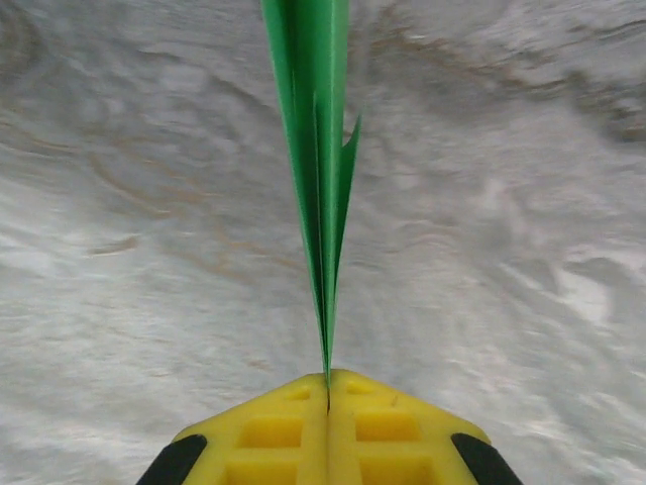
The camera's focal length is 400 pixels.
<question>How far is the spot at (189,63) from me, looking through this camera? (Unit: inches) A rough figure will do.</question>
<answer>8</answer>
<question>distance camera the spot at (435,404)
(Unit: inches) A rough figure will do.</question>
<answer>8</answer>
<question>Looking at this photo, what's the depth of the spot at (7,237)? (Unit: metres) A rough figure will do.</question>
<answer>0.19</answer>
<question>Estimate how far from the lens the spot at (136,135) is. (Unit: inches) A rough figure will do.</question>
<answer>8</answer>
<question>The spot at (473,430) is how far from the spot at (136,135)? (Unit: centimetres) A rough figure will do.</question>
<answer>20</answer>
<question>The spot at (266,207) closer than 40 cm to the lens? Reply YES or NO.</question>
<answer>YES</answer>
